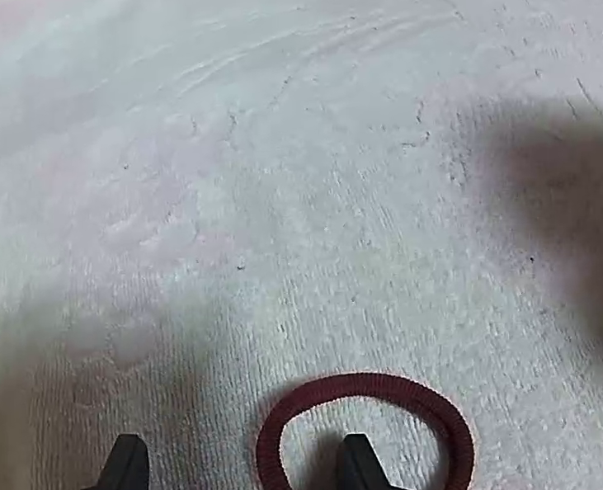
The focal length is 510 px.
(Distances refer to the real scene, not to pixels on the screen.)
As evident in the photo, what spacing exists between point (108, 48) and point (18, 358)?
218 mm

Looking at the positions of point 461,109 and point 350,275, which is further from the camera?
point 461,109

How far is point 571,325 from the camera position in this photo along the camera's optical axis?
0.141 m

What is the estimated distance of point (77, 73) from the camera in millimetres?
273

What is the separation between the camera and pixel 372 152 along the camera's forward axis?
19.3 cm

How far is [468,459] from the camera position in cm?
11.7

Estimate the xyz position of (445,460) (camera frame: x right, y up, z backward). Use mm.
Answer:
(39, -54, -119)

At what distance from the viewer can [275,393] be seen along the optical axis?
136mm

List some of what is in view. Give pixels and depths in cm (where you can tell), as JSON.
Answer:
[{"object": "white towel", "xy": [238, 163], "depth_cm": 19.5}, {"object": "dark red fabric ring", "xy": [460, 450]}]

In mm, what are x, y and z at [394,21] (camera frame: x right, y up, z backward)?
(55, 128, -267)

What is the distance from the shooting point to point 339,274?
0.159 meters

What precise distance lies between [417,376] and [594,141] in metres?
0.144

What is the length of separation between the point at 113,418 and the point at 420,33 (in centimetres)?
24.0

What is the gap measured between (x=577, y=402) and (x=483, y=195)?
81 millimetres

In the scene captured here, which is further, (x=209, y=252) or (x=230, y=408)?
(x=209, y=252)

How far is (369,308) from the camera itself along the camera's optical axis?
15.0 centimetres

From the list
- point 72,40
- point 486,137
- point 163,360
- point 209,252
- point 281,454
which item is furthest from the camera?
point 72,40

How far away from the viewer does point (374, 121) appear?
0.205m
